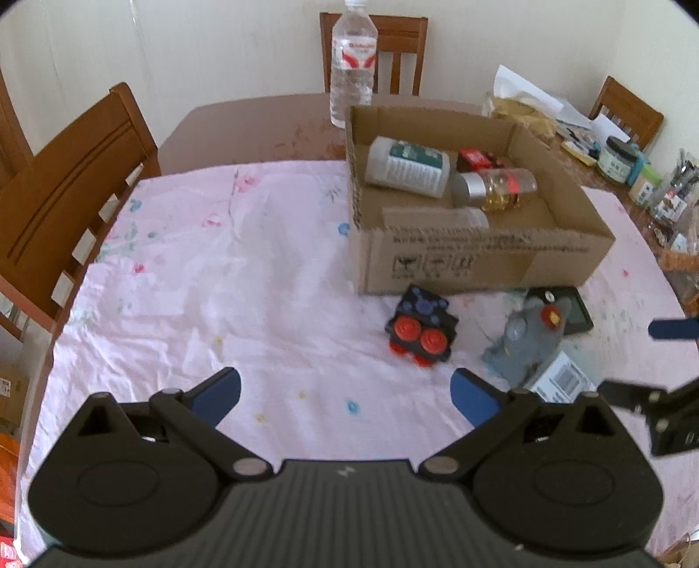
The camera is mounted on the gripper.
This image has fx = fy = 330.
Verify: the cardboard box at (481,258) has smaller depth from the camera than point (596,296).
Yes.
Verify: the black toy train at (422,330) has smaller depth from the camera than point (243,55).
Yes.
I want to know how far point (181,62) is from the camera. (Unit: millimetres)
927 mm.
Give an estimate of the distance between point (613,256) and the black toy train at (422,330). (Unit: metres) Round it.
0.32 m.
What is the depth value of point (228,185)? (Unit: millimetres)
369 mm.
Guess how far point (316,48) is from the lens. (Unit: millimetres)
965 mm.
